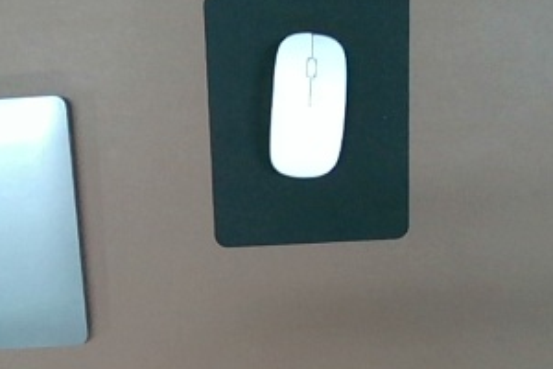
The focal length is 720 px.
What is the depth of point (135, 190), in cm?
60.4
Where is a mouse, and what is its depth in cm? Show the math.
Position in the image: (306, 130)
Endpoints: (304, 178), (312, 34)
Size in the image = √((312 - 304)² + (178 - 34)²) = 144 px
Actual size ≈ 11.3 cm
Distance = focal length × actual size / size in the image = 720 × 11.3 / 144 = 56.5 cm
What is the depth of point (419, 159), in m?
0.60
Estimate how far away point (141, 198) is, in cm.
60.5
